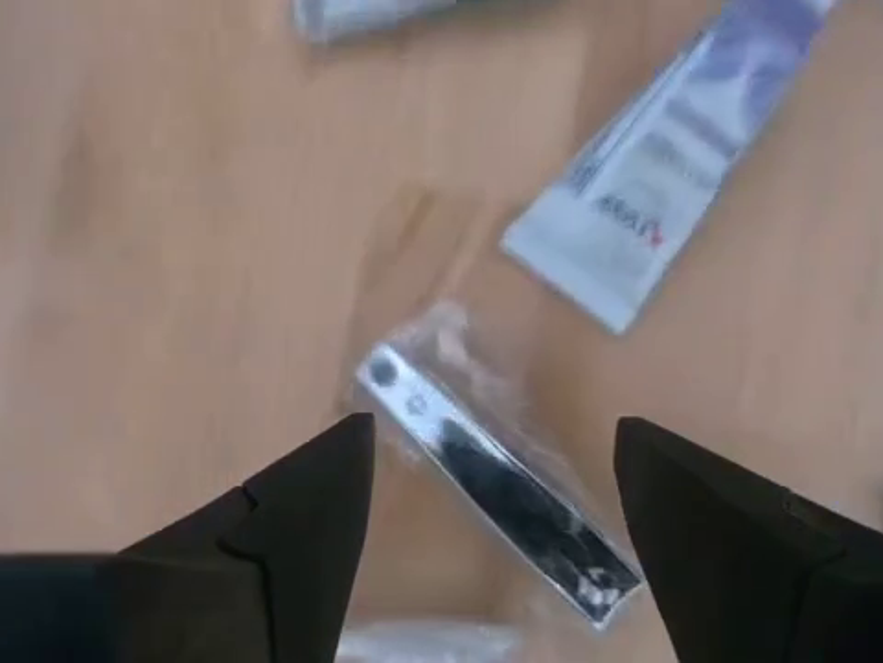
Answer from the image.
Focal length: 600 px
**left/right distance from the fingertips to the white-and-blue tube at <677, 166>
No need to be exact.**
Right by 41 millimetres

**Is the white-and-blue tube at <677, 166> still farther away than 76 millimetres along the line the tool tip is pointing?**
No

